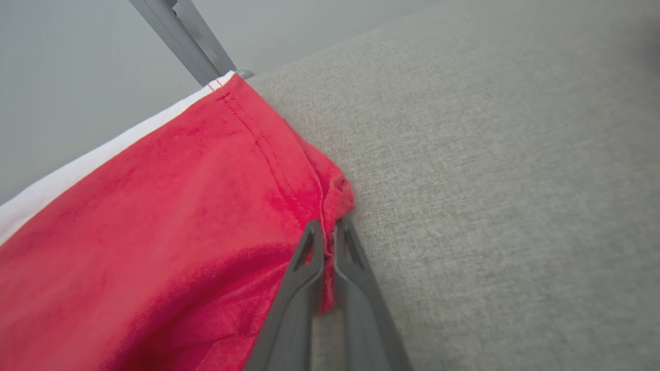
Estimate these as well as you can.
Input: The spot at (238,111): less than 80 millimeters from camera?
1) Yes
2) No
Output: 2
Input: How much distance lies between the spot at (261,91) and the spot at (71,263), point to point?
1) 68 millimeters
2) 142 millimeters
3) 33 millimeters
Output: 2
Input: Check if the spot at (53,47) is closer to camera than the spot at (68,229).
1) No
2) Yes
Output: 1
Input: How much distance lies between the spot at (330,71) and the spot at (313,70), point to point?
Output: 14 millimeters
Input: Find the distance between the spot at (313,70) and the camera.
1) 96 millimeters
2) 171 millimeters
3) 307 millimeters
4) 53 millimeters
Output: 2
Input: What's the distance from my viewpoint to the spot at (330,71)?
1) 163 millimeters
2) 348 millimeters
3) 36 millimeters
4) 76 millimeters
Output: 1
